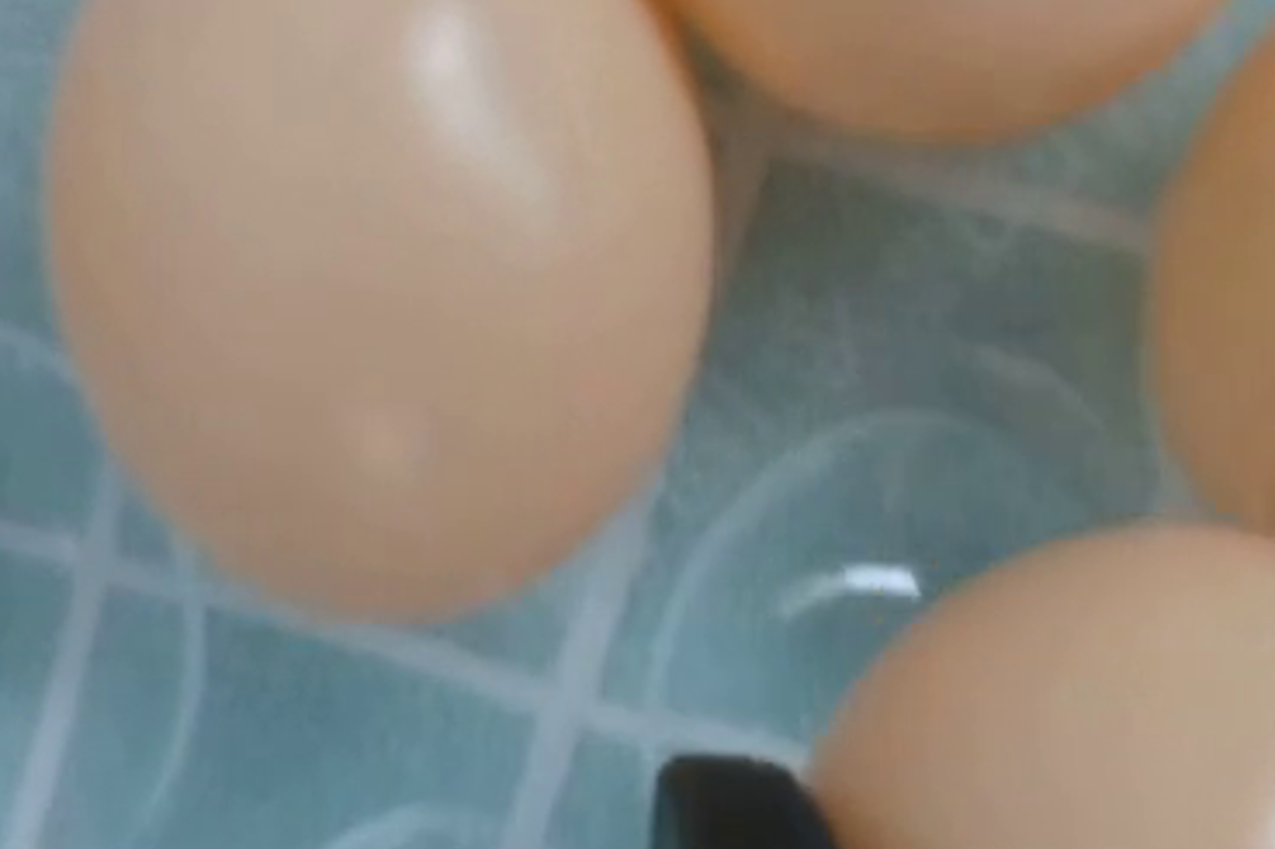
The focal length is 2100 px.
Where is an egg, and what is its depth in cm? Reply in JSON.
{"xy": [379, 206], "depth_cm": 11.5}
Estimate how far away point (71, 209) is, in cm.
12.5
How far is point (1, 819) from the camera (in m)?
0.176
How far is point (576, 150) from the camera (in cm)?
11.8
